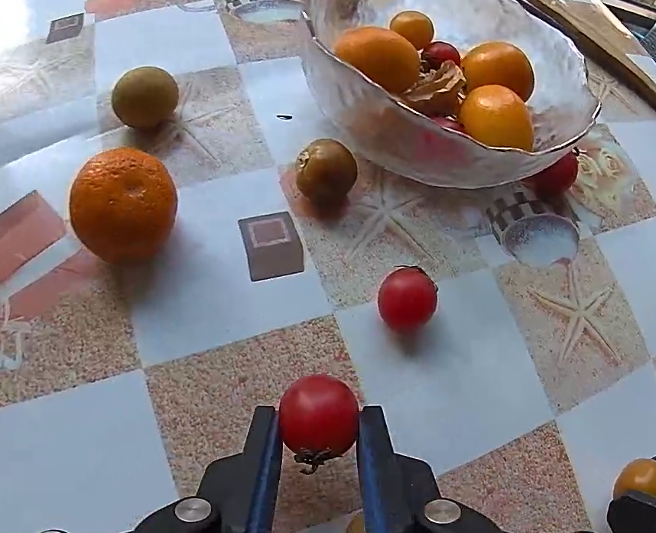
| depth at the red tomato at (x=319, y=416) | 110 mm |
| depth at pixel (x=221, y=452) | 132 mm |
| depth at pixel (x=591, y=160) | 219 mm |
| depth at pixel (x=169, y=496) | 124 mm |
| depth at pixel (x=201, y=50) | 205 mm |
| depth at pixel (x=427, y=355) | 157 mm |
